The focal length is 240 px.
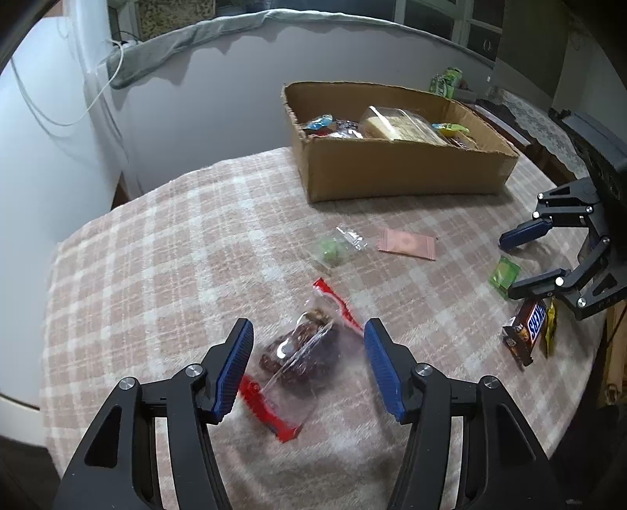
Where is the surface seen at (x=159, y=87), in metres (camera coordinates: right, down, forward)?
(-0.363, -0.421, 0.387)

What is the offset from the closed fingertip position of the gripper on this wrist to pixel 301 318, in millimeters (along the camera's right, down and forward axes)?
(-4, -3, 2)

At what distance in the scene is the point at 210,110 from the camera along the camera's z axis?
50.3cm

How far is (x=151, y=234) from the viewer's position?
186mm

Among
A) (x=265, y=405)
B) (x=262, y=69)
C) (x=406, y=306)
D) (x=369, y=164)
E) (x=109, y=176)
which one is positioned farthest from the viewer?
(x=262, y=69)

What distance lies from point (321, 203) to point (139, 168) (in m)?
0.620

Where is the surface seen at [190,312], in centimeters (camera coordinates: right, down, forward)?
(-8.1, 3.5, 14.8)

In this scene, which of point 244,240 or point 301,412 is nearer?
point 301,412

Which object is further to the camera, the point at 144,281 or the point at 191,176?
the point at 191,176

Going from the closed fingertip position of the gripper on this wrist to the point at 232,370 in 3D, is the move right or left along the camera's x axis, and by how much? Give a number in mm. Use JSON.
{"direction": "left", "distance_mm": 29}

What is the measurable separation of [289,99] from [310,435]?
1.077 ft

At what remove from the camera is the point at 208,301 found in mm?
153

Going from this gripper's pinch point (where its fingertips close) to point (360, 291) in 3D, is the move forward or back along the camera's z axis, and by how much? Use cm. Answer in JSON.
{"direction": "forward", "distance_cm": 2.8}

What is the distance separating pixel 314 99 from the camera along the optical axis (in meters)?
0.261

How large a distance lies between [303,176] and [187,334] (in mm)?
153

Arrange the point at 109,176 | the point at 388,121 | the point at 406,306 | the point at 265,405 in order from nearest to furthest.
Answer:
the point at 265,405 → the point at 406,306 → the point at 388,121 → the point at 109,176

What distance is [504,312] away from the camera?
0.144 meters

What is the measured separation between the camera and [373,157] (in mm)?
166

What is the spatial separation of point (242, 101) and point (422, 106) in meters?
0.465

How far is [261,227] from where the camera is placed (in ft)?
0.621

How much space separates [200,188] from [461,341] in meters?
0.261

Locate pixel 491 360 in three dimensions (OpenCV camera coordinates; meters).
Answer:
(0.129, 0.070, 0.124)

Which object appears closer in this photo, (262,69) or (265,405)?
(265,405)

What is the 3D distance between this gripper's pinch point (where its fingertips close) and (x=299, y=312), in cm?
2.1

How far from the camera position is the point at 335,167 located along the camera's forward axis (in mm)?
172

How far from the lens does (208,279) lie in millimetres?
163

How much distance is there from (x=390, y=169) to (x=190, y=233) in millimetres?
174
